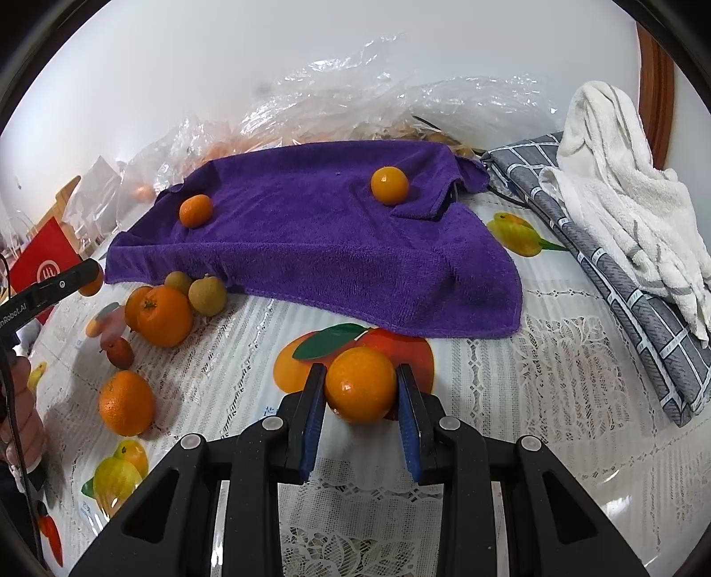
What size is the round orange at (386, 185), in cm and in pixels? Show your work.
True span ≈ 3.2 cm
Edge pixels: (370, 185), (409, 185)
Span in pixels = 409 - 370 = 39 px
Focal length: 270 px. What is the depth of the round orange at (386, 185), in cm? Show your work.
Distance from the camera = focal length × true span / span in pixels = 270 × 3.2 / 39 = 22.2 cm
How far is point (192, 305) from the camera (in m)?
0.154
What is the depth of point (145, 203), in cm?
36.5
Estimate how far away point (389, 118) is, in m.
0.276
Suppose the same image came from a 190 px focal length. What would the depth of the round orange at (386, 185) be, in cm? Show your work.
Distance from the camera = focal length × true span / span in pixels = 190 × 3.2 / 39 = 15.6 cm
